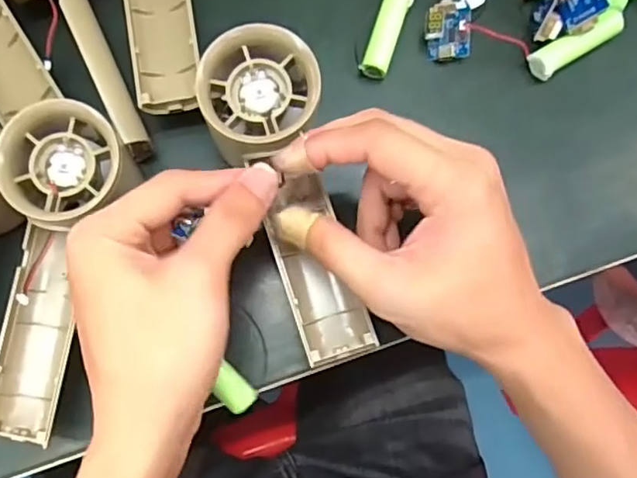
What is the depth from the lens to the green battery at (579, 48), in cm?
31.4
